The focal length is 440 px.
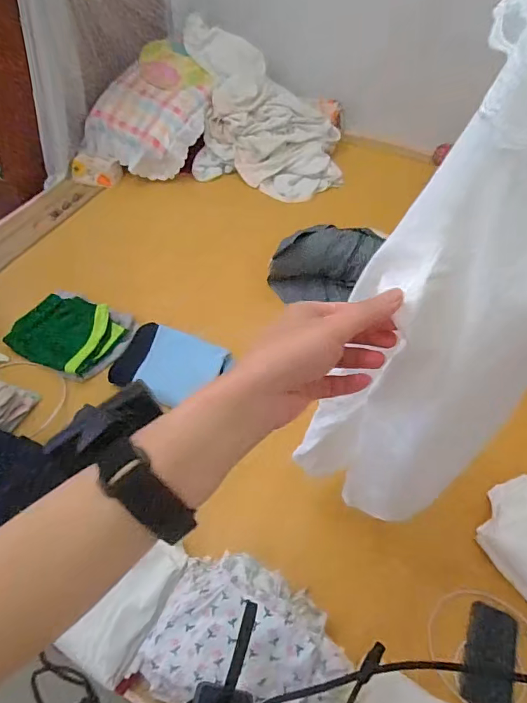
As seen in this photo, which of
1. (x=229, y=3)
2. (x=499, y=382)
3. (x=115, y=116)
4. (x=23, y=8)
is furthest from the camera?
(x=229, y=3)

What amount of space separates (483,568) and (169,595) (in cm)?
55.7

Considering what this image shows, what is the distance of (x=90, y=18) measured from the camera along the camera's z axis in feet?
4.403

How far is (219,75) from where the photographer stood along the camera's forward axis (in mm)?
1463

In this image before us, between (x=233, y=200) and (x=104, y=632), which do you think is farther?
(x=233, y=200)

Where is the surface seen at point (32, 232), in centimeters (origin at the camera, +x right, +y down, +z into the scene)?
(-73.5, -37.8, 141.4)

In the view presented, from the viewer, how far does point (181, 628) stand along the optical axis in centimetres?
67.2

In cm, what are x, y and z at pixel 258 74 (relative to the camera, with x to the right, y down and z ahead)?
(-1.8, -92.8, 148.7)

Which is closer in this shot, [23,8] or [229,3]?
[23,8]

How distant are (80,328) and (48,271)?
0.415 m

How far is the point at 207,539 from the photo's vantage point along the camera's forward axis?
817 mm

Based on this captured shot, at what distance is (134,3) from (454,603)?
191.1 cm

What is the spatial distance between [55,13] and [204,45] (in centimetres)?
47.4

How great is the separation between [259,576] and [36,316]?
0.819 m

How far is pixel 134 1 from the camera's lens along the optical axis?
148.1 centimetres

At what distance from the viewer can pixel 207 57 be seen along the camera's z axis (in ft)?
4.938

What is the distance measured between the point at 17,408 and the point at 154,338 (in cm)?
33.3

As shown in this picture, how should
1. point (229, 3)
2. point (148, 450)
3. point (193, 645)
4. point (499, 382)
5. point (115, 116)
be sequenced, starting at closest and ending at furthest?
1. point (148, 450)
2. point (499, 382)
3. point (193, 645)
4. point (115, 116)
5. point (229, 3)

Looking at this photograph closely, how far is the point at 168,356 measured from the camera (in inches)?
42.10

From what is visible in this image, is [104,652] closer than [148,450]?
No

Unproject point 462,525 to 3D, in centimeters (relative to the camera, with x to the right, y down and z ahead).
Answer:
(37.2, 32.6, 83.2)

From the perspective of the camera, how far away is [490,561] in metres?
0.801

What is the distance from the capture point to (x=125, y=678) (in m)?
0.702
